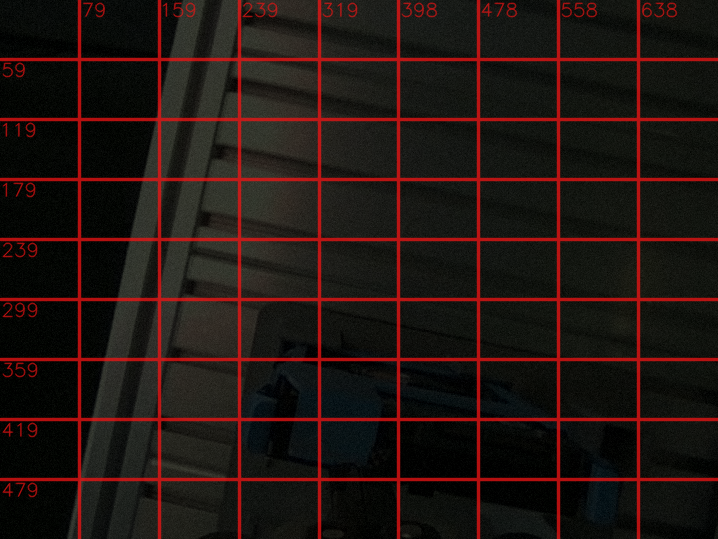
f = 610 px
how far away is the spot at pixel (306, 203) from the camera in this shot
About 34.5 cm.
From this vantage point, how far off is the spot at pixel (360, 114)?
I'd estimate 34.5 cm.
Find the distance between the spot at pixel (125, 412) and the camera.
That's 34.5 cm.
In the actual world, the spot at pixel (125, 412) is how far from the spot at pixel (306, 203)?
16.0 cm
